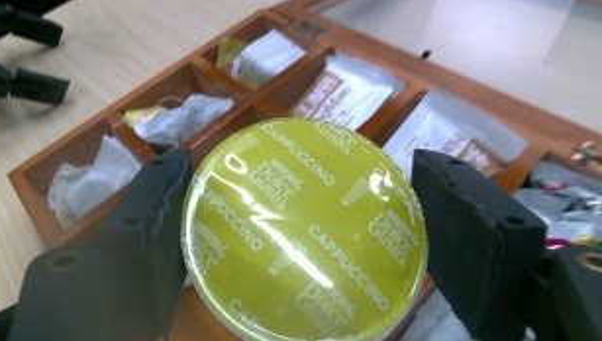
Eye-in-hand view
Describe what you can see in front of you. A green Nescafé Dolce Gusto cappuccino capsule is held between dark gripper fingers. Below it is a box divided into compartments that hold small packets and wrappers, resting on a pale surface.
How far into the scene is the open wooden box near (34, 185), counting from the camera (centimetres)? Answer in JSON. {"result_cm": 22.9}
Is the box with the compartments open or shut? It is open.
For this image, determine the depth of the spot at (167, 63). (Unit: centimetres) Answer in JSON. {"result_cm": 35.5}
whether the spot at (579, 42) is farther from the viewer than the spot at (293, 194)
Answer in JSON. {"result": true}
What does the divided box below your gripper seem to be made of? It seems to be made of brown wood.
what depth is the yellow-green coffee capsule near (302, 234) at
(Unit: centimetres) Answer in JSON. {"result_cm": 8.5}
